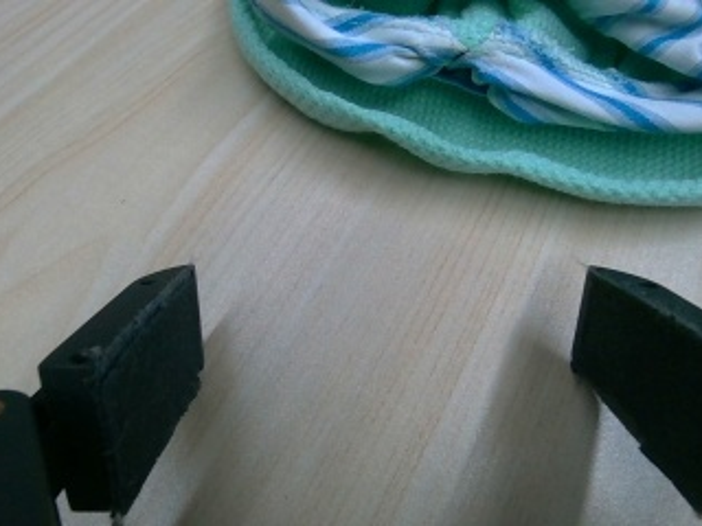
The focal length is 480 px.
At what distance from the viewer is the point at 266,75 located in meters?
0.139

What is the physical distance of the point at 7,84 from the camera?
0.142 metres

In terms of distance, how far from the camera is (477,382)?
0.102 m

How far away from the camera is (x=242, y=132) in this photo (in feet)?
0.438

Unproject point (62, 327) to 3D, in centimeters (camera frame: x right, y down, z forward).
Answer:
(-6.5, 1.5, 10.6)

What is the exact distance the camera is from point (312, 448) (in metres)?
0.095

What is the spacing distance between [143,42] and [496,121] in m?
0.113

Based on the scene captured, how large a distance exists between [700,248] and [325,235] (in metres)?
0.093

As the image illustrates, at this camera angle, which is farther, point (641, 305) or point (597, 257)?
point (597, 257)

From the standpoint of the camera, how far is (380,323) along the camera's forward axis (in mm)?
108

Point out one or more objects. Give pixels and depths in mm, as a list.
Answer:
- garment (540,121): 128 mm

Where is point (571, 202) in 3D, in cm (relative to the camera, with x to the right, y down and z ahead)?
(5.7, -1.6, 12.4)

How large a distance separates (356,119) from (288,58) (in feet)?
0.108

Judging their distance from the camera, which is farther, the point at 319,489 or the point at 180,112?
the point at 180,112

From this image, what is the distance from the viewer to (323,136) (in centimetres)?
13.3

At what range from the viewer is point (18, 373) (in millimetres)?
101

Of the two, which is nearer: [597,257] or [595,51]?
[597,257]

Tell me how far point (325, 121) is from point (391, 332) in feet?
0.205
